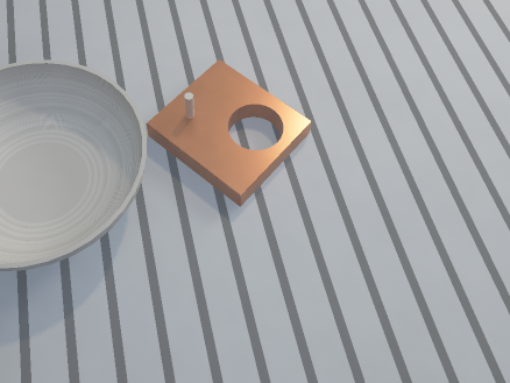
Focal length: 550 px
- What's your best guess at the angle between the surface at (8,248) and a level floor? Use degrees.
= 34
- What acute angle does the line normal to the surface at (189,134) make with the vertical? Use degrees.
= 0
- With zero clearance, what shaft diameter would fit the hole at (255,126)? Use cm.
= 4
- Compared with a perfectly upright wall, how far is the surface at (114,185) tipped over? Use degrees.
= 57
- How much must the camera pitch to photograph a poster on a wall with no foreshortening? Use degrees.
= 62
